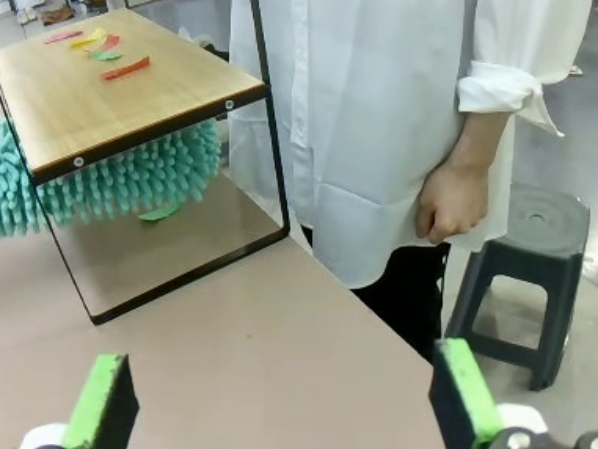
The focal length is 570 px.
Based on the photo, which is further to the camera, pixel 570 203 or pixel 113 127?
pixel 570 203

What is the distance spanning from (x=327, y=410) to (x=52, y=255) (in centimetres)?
34.4

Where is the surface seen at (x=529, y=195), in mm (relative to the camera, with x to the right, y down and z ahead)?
(566, -66, 1306)

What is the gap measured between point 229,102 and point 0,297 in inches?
12.08

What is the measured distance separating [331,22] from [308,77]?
0.266 feet

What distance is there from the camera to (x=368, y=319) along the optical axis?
0.460 metres

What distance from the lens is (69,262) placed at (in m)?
0.546

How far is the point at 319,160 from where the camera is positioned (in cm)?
68.4

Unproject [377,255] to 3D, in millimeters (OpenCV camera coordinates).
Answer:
(103, 40, 732)

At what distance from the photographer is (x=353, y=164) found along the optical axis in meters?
0.653

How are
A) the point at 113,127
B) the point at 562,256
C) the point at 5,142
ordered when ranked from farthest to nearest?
the point at 562,256, the point at 5,142, the point at 113,127

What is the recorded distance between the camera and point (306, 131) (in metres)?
0.677

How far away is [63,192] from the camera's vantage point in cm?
47.0

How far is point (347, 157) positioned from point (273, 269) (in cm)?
19.6

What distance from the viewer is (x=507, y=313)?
1.470 m

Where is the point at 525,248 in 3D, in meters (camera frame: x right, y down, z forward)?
(0.495, 0.056, 1.171)

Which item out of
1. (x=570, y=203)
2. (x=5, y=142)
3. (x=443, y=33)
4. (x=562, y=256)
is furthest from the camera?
(x=570, y=203)

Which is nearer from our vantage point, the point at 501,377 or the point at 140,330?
the point at 140,330

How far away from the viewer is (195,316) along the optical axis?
0.476m

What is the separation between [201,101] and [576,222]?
41.50 inches

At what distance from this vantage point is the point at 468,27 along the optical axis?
0.560 m

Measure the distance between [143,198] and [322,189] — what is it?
0.256m

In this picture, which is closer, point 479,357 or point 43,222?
point 43,222
